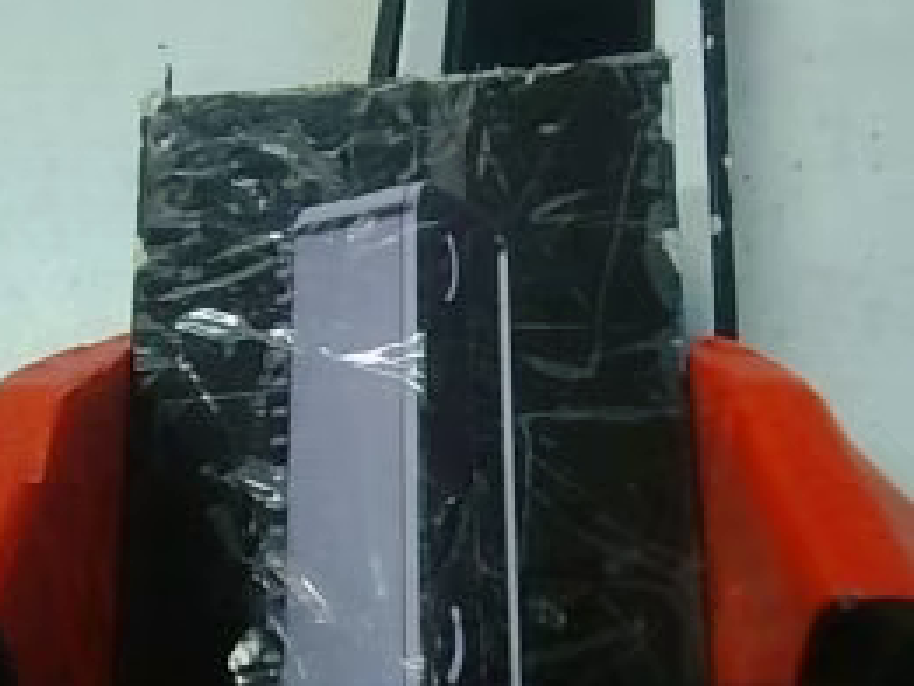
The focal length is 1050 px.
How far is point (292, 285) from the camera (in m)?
0.116
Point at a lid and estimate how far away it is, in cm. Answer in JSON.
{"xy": [414, 411], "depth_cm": 10.7}
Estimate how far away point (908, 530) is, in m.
0.087
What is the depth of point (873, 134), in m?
0.167
